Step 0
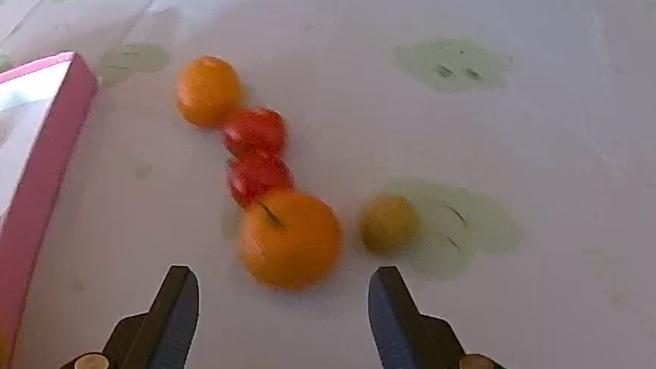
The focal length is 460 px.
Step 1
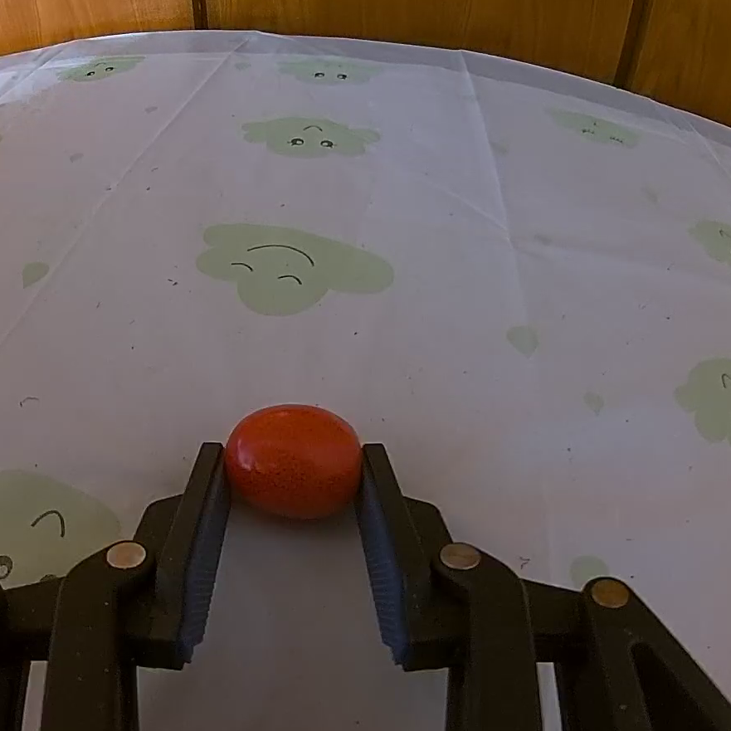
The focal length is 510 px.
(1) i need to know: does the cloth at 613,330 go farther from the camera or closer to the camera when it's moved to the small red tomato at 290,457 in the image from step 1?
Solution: closer
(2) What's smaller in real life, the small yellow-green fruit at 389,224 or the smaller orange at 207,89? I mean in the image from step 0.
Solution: the small yellow-green fruit
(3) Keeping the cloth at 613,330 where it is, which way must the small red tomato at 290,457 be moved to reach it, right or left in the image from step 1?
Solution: right
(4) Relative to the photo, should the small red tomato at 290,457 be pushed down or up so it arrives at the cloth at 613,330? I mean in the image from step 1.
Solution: up
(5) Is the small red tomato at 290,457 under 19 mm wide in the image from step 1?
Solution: no
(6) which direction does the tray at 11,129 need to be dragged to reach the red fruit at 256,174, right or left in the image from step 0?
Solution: right
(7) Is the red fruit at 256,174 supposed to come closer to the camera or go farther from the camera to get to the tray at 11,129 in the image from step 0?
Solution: farther
